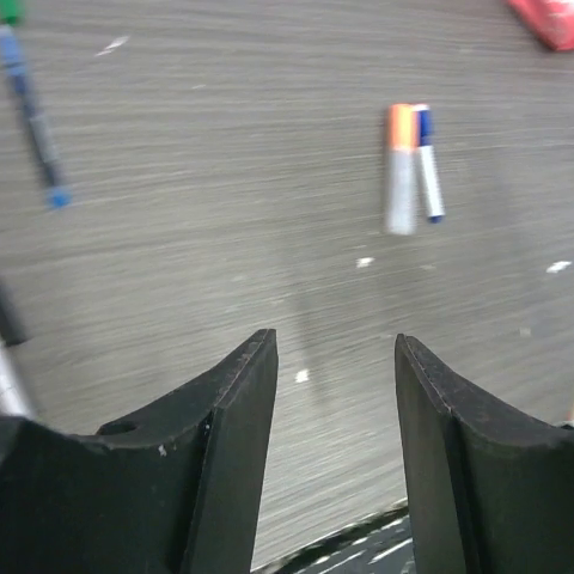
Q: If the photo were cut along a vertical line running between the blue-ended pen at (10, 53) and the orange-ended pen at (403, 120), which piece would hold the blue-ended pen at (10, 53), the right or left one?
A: left
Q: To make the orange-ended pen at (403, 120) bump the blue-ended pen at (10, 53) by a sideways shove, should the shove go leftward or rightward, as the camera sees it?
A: leftward
